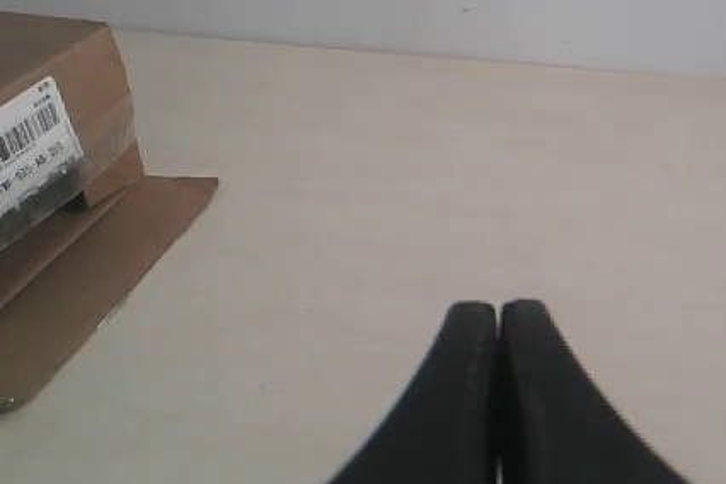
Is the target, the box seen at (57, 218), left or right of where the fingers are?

Left.

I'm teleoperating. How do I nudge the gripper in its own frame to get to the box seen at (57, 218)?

Left 0.234 m, down 0.135 m, forward 0.321 m.

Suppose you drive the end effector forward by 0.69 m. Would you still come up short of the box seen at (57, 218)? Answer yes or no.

No.

